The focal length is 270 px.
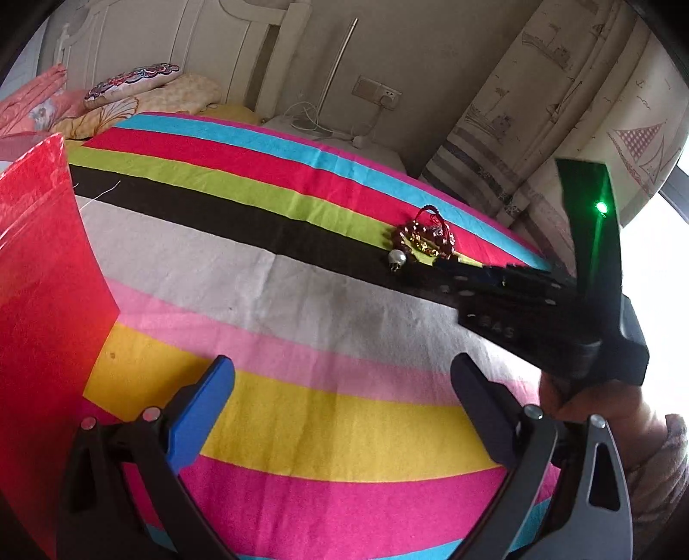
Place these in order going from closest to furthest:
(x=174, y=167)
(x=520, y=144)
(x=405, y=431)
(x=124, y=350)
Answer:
1. (x=124, y=350)
2. (x=405, y=431)
3. (x=174, y=167)
4. (x=520, y=144)

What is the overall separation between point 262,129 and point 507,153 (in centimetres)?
69.4

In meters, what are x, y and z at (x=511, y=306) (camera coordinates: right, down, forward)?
(0.090, 0.013, 0.121)

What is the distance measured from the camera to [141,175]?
7.05 inches

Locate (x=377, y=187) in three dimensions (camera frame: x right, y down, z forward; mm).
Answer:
(41, -117, 310)

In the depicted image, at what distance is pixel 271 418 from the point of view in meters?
0.108

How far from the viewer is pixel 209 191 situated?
0.196m

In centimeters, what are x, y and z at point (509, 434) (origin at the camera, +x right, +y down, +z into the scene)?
(5.1, 4.7, 6.0)

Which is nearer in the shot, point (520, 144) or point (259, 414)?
point (259, 414)

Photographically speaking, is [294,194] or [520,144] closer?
[294,194]

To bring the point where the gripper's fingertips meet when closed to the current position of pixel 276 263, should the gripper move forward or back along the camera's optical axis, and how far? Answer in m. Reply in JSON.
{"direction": "forward", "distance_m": 0.041}

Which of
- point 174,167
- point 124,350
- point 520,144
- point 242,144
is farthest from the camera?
point 520,144

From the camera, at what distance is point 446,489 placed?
0.106 meters

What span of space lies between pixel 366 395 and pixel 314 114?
3.401 ft

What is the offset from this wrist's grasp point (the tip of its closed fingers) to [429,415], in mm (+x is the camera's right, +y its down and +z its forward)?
(51, 43, 6)

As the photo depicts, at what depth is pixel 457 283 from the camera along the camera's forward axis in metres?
0.158

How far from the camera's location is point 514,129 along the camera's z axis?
581 millimetres

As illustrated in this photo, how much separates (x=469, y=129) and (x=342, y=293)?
2.586 feet

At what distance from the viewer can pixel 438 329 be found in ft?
0.613

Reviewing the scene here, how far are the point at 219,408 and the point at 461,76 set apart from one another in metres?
1.208

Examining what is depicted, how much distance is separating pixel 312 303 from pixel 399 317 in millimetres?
62

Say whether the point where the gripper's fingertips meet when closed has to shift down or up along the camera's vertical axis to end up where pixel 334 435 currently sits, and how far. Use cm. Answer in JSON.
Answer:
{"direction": "down", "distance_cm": 3.9}

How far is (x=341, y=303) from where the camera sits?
170 millimetres

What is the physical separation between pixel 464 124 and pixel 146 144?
842 millimetres

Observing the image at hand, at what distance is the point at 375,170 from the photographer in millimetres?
352

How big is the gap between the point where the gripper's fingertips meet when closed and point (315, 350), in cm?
1.8

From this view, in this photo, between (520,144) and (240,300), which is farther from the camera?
(520,144)
